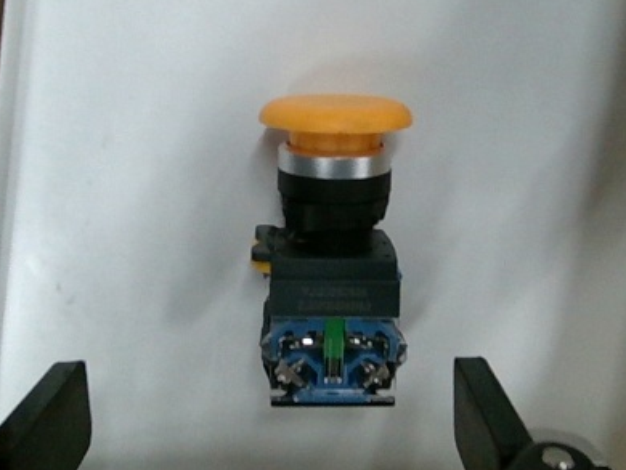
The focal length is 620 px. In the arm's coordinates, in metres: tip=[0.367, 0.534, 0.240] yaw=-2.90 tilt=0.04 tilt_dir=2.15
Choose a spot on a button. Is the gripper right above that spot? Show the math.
Button: at (333, 267)
Where the gripper would land: (271, 369)
Offset right in the picture ≈ 0.016 m
Offset up in the picture ≈ 0.031 m
Picture right, in the arm's axes = (cos(yaw), sin(yaw)) = (cos(-2.90), sin(-2.90)) = (-0.971, -0.239)
Picture up, in the arm's axes = (-sin(yaw), cos(yaw)) = (0.239, -0.971)
Move = offset right * picture right + offset up * picture up = 0.016 * (-0.971, -0.239) + 0.031 * (0.239, -0.971) = (-0.008, -0.034) m
Target = tip + move = (0.367, 0.534) + (-0.008, -0.034) = (0.359, 0.500) m
Length of the move = sqrt((-0.008)^2 + (-0.034)^2) = 0.035 m
Lined up (within 0.02 m)? 0.035 >= 0.02, so no
